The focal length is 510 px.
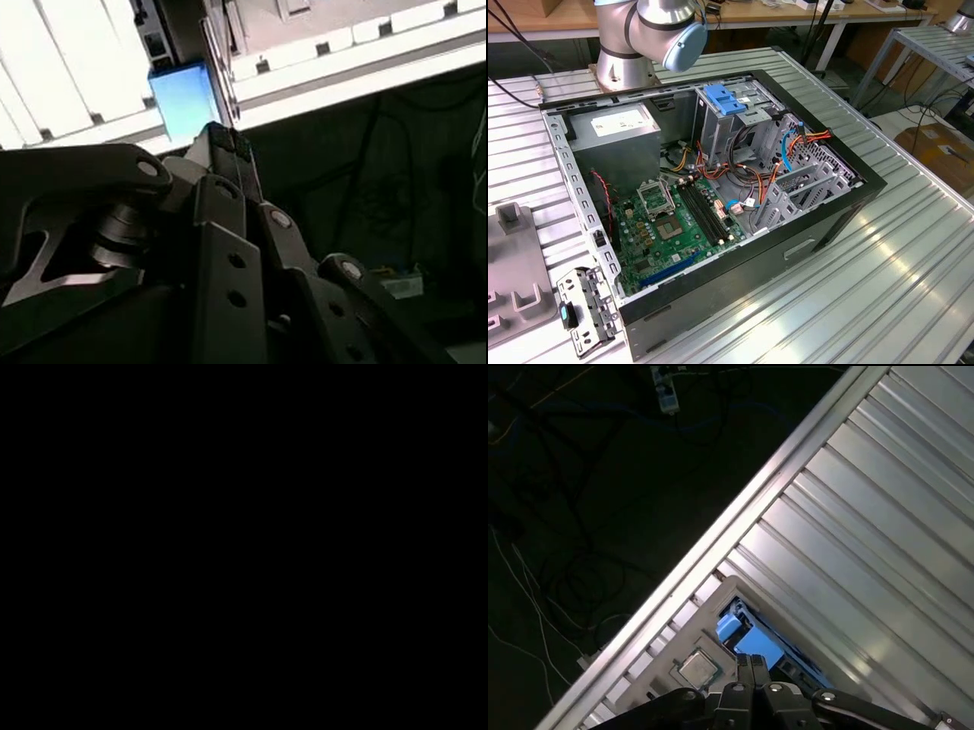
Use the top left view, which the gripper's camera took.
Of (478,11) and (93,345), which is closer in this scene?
(93,345)

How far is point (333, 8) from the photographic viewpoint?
315mm

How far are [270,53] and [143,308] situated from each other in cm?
27.7

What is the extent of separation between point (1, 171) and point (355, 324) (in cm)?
6.9

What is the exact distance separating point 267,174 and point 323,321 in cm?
128.4

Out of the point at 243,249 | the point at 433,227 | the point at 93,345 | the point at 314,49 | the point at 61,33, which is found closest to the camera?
the point at 93,345

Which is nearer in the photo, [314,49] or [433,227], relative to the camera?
[314,49]

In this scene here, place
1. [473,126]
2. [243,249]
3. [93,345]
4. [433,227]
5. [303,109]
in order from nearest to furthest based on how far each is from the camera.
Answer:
[93,345] → [243,249] → [303,109] → [473,126] → [433,227]

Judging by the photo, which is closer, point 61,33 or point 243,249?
point 243,249

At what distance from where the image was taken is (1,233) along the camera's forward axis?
0.074 meters

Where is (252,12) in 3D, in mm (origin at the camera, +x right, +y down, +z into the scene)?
(5, -102, 314)

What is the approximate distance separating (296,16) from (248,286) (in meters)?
0.254

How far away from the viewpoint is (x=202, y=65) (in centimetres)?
17.4

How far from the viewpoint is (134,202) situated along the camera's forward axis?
0.352ft

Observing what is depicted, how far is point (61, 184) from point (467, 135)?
1423 millimetres

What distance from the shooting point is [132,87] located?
1.121 feet

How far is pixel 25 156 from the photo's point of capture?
0.092 meters

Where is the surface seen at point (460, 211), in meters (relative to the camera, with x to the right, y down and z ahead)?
(0.609, 0.085, 1.511)

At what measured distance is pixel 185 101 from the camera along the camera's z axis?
18.0cm

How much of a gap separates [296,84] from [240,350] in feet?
0.962

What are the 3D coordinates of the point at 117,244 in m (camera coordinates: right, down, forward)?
(-0.027, 0.013, 0.107)

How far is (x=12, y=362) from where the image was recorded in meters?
0.062

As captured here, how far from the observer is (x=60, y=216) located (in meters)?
0.094
